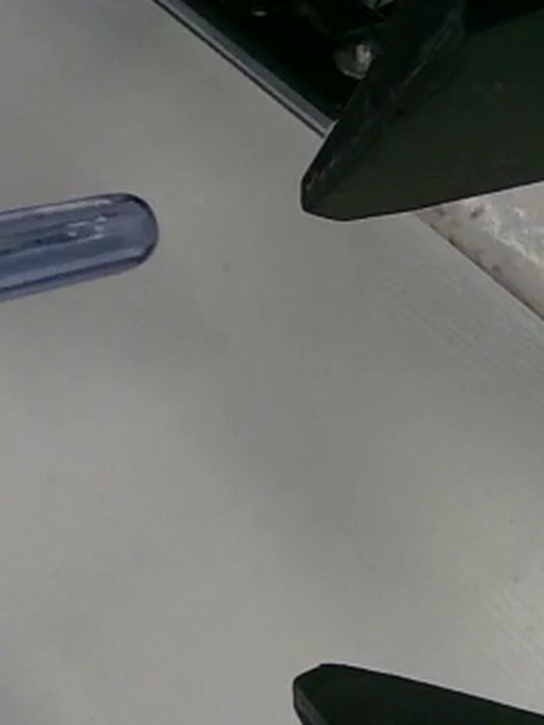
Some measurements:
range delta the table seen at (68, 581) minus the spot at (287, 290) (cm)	-7.2
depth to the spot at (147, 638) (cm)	34.1
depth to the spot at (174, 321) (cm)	41.0
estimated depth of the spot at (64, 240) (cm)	21.2
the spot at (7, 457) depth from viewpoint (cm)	37.3
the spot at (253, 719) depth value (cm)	33.0
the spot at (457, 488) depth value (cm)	37.9
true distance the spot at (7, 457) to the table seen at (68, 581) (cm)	6.2
